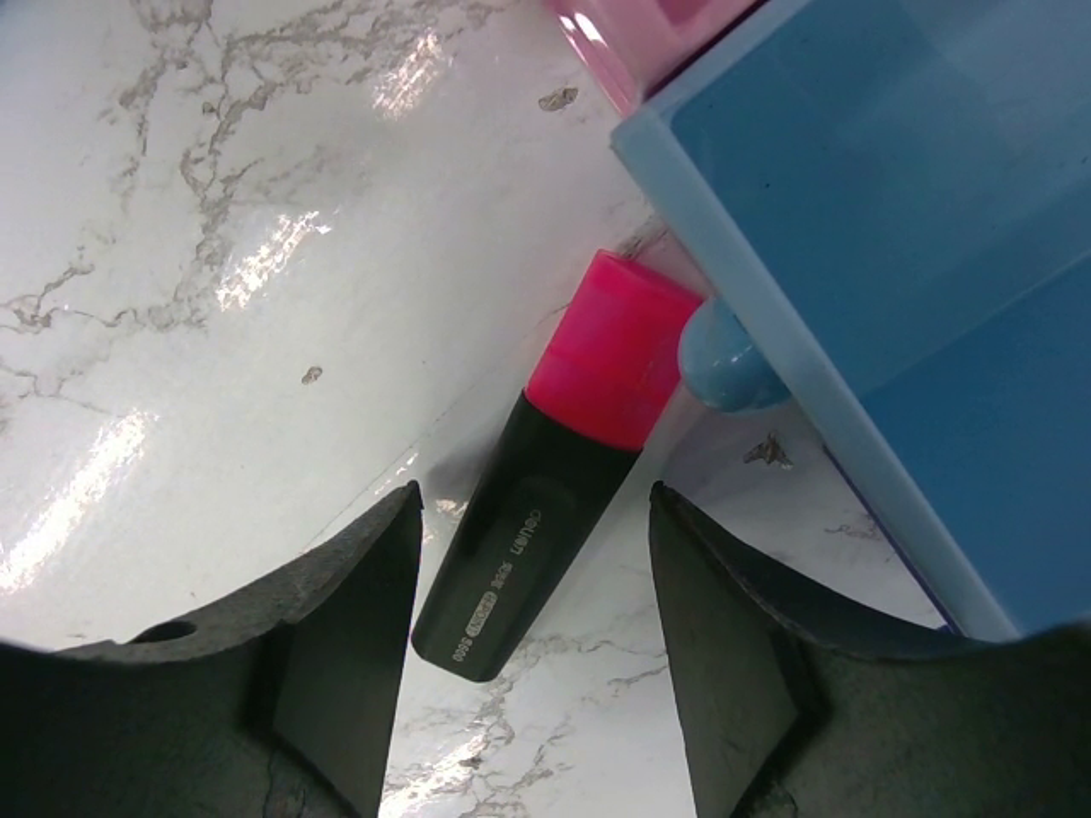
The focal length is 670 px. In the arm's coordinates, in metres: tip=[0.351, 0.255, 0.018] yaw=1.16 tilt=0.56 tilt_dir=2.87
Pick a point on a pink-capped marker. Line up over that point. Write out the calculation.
Pink-capped marker: at (604, 382)
Spot straight below the gripper: (533, 503)
Offset right in the picture ≈ 0.015 m
Offset up in the picture ≈ 0.031 m
Picture right, in the arm's axes = (cos(yaw), sin(yaw)) = (cos(1.16), sin(1.16)) = (0.399, 0.917)
Picture up, in the arm's axes = (-sin(yaw), cos(yaw)) = (-0.917, 0.399)
Move = offset right × picture right + offset up × picture up = 0.015 × (0.399, 0.917) + 0.031 × (-0.917, 0.399) = (-0.022, 0.026) m
Goal = tip + move = (0.351, 0.255) + (-0.022, 0.026) = (0.329, 0.281) m
Length of the move = √((-0.022)² + 0.026²) = 0.034 m
Lined up before the move (within 0.02 m)? 0.034 ≥ 0.02, so no
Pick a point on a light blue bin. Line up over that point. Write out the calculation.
Light blue bin: at (870, 166)
Spot straight below the gripper: (533, 503)
Offset right in the picture ≈ 0.063 m
Offset up in the picture ≈ 0.071 m
Picture right, in the arm's axes = (cos(yaw), sin(yaw)) = (cos(1.16), sin(1.16)) = (0.399, 0.917)
Picture up, in the arm's axes = (-sin(yaw), cos(yaw)) = (-0.917, 0.399)
Move = offset right × picture right + offset up × picture up = 0.063 × (0.399, 0.917) + 0.071 × (-0.917, 0.399) = (-0.040, 0.086) m
Goal = tip + move = (0.351, 0.255) + (-0.040, 0.086) = (0.311, 0.341) m
Length of the move = √((-0.040)² + 0.086²) = 0.095 m
Lined up before the move (within 0.02 m)? 0.095 ≥ 0.02, so no
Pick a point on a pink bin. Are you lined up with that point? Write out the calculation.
Pink bin: at (634, 43)
Spot straight below the gripper: (533, 503)
Offset right in the picture ≈ 0.019 m
Offset up in the picture ≈ 0.092 m
Picture right, in the arm's axes = (cos(yaw), sin(yaw)) = (cos(1.16), sin(1.16)) = (0.399, 0.917)
Picture up, in the arm's axes = (-sin(yaw), cos(yaw)) = (-0.917, 0.399)
Move = offset right × picture right + offset up × picture up = 0.019 × (0.399, 0.917) + 0.092 × (-0.917, 0.399) = (-0.077, 0.054) m
Goal = tip + move = (0.351, 0.255) + (-0.077, 0.054) = (0.274, 0.309) m
Length of the move = √((-0.077)² + 0.054²) = 0.094 m
Lined up (within 0.02 m)? 0.094 ≥ 0.02, so no
